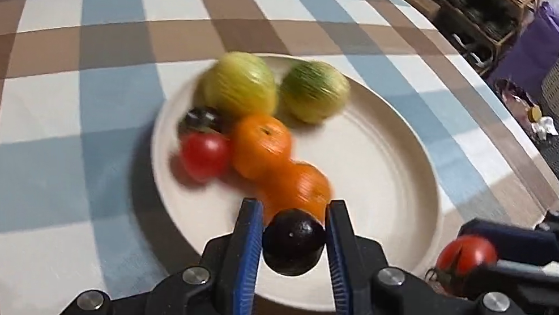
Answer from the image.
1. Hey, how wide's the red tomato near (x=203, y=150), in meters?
0.030 m wide.
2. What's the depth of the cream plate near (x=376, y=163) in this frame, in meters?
About 0.270 m from the camera.
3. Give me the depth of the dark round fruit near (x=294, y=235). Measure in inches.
4.5 in.
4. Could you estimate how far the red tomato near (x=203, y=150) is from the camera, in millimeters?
The camera is 193 mm from the red tomato near (x=203, y=150).
